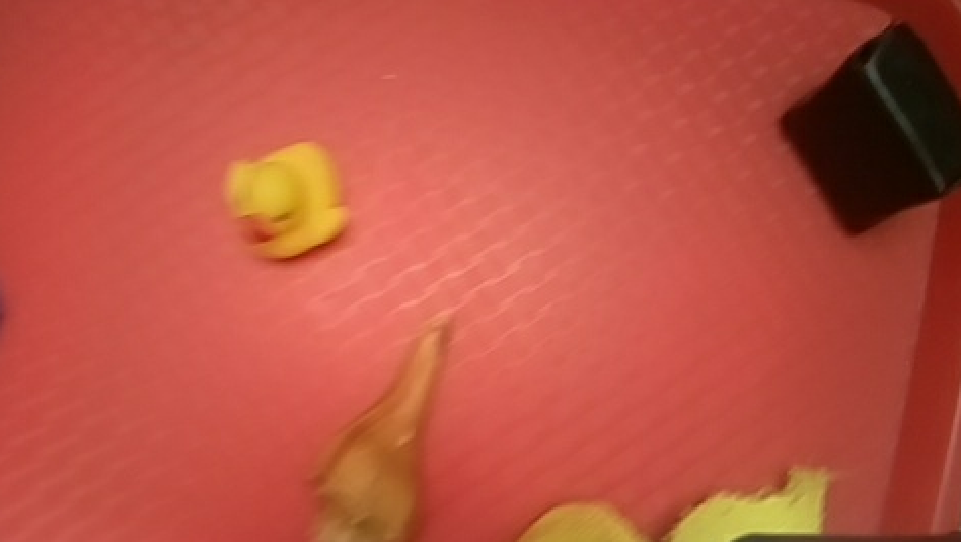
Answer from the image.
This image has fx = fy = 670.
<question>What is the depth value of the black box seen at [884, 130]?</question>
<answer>Approx. 17.4 centimeters</answer>
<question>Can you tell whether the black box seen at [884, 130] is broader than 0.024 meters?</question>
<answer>Yes</answer>
